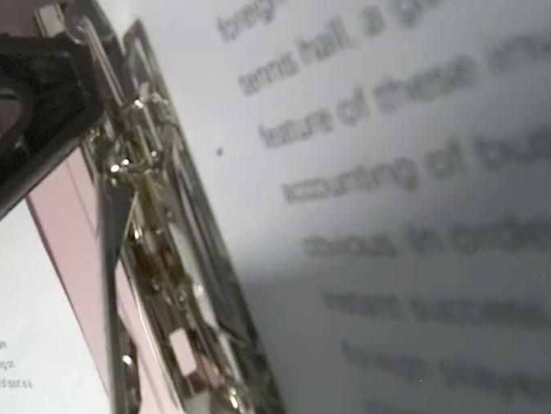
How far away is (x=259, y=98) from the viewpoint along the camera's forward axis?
0.214 ft

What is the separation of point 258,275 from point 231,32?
0.111 ft

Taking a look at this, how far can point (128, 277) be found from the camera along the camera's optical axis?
0.110m

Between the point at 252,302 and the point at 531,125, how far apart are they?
0.049m

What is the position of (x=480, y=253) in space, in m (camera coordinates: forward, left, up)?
(0.056, -0.017, -0.004)

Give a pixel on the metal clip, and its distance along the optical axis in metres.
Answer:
(171, 261), 0.103 metres

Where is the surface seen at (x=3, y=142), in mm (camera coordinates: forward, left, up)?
(93, 51, 11)

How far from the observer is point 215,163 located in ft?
0.257

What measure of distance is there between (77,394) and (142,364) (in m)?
0.034

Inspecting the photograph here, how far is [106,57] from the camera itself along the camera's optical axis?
0.304ft

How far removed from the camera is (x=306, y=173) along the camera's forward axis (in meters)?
0.065

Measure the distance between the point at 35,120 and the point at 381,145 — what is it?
0.069 metres

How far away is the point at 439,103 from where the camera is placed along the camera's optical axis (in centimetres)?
5.2

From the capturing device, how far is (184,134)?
0.267 ft

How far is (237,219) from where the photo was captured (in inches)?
3.13
